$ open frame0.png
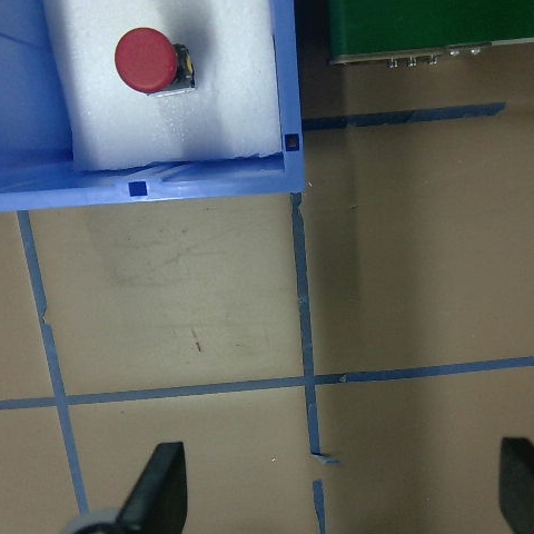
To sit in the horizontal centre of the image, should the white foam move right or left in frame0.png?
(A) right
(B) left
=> (A)
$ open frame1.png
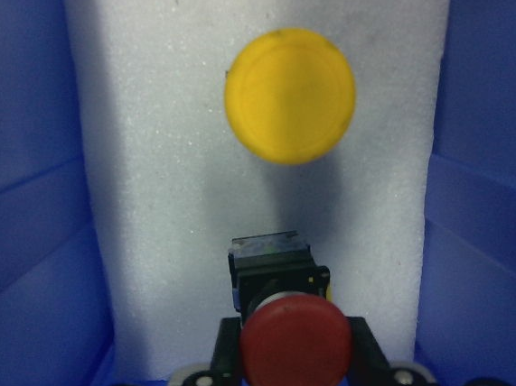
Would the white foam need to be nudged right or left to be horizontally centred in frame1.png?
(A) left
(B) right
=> (B)
